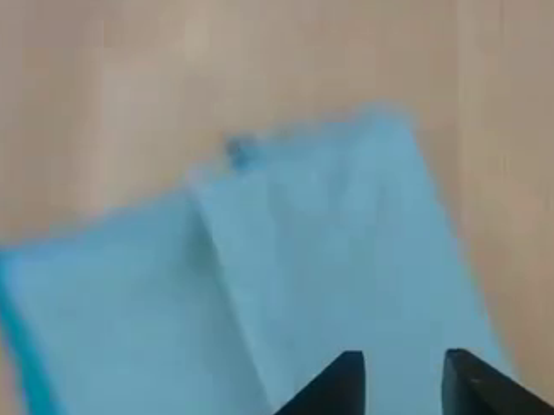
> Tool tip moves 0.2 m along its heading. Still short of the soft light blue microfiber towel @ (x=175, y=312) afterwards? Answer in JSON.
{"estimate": false}
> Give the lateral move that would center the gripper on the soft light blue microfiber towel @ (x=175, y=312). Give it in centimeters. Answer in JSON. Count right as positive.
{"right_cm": -7.1}
